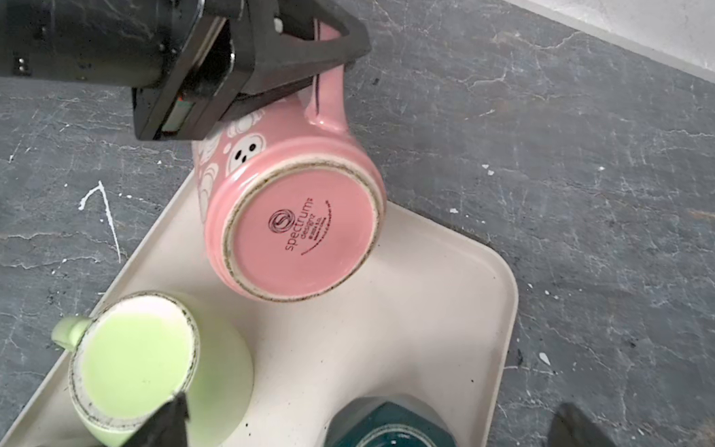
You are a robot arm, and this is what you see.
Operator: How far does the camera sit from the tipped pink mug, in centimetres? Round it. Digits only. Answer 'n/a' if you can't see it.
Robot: 19
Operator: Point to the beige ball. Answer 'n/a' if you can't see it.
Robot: n/a
